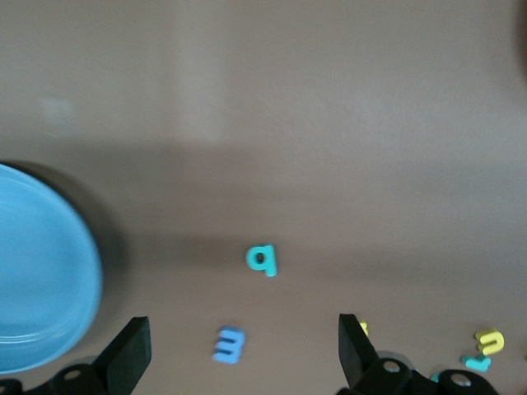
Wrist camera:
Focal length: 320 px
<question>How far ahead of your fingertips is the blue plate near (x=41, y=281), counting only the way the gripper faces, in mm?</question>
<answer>Looks like 131 millimetres.</answer>
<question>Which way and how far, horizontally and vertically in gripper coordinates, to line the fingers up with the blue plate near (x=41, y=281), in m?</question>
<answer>Go 0.201 metres to the left and 0.025 metres down.</answer>
